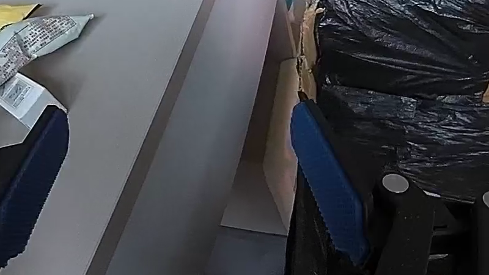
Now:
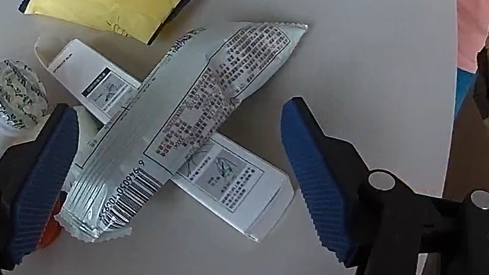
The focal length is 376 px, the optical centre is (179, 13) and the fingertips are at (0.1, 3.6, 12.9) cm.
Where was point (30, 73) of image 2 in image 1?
out of view
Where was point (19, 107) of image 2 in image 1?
out of view
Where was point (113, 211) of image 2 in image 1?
out of view
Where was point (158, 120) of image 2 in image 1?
out of view
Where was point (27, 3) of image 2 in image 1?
out of view
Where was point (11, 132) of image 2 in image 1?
out of view
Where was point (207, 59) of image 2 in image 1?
[14, 33]
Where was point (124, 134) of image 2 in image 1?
out of view
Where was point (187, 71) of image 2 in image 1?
[3, 39]
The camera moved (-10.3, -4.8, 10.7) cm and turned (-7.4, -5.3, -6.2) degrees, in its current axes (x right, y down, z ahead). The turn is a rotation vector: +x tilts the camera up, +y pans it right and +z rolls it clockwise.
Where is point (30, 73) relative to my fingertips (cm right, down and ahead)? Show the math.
In image 1: out of view, so can't triangulate
Estimated depth ≈ 15.3 cm
Right of the camera ≈ -6.5 cm
Down from the camera ≈ 2.6 cm
Offset = (right, down, depth) - fingertips = (-6.5, 2.6, 15.3) - (0.1, 3.6, 12.9) = (-6.6, -1.0, 2.4) cm
Between the fingers? no
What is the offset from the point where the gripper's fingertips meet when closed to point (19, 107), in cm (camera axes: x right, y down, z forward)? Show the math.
In image 1: out of view, so can't triangulate
Estimated depth ≈ 13.7 cm
Right of the camera ≈ -6.4 cm
Down from the camera ≈ 3.8 cm
Offset = (right, down, depth) - fingertips = (-6.4, 3.8, 13.7) - (0.1, 3.6, 12.9) = (-6.5, 0.2, 0.8) cm
Between the fingers? no
